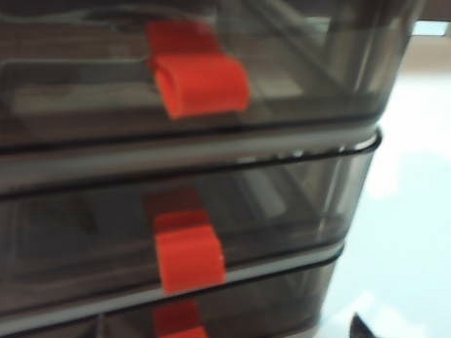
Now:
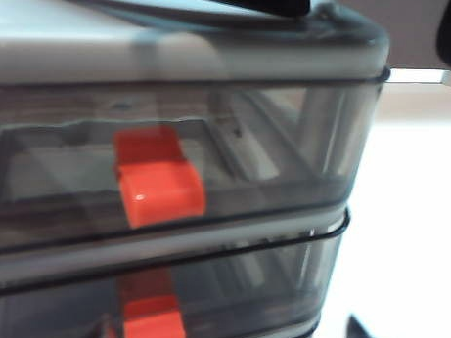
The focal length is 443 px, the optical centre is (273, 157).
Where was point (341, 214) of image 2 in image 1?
[373, 133]
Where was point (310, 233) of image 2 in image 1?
[340, 150]
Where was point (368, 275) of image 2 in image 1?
[380, 216]
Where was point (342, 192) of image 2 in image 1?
[377, 107]
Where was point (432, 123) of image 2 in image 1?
[438, 74]
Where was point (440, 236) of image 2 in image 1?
[449, 180]
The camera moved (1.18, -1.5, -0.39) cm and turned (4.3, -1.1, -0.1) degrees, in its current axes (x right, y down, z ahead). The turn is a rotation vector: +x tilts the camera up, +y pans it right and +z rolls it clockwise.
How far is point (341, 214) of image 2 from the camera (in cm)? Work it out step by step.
Match in image 1: (373, 133)
Lens distortion: small
Without the rotation = (373, 133) rotated by (-4.3, 1.1, 0.1) degrees = (382, 166)
Shift in y = 166 - 214 = -48 px
Pixels from centre = 166 - 157 = 9 px
Depth = (focal length * move down - pixels from centre * move ahead) / shift = (443 * (-1.5) - 9 * (-0.39)) / (-48) = (-664.5 - (-3.51)) / (-48) = -660.99 / (-48) = 13.8 cm
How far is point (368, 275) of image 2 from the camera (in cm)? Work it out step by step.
Match in image 1: (380, 216)
Lens distortion: small
Without the rotation = (380, 216) rotated by (-4.3, 1.1, 0.1) degrees = (390, 251)
Shift in y = 251 - 275 = -24 px
Pixels from centre = 251 - 157 = 94 px
Depth = (focal length * move down - pixels from centre * move ahead) / shift = (443 * (-1.5) - 94 * (-0.39)) / (-24) = (-664.5 - (-36.66)) / (-24) = -627.84 / (-24) = 26.2 cm
